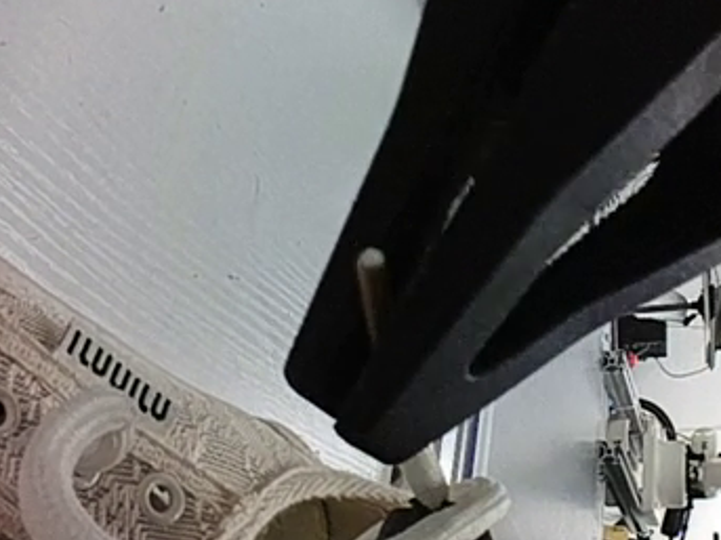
Which one is less deep in the scene, the point at column 307, row 135 or the point at column 570, row 513?
=> The point at column 307, row 135
Checking: how far is the point at column 165, row 251 from my camera right now? Report lengths in centimetres.
=> Approx. 21.1 centimeters
which of the point at column 410, row 265 and the point at column 312, row 99 does the camera see from farther away
=> The point at column 312, row 99
Check whether the distance from the camera to the point at column 373, row 347 is below 3 centimeters.
=> No
Can you tell how far the point at column 244, row 263 is from the camera? Report lengths in centimetres.
=> Approx. 24.6 centimeters
Distance from the point at column 165, row 251 to the point at column 570, row 513? Report lengths in centimetres.
=> Approx. 60.1 centimeters
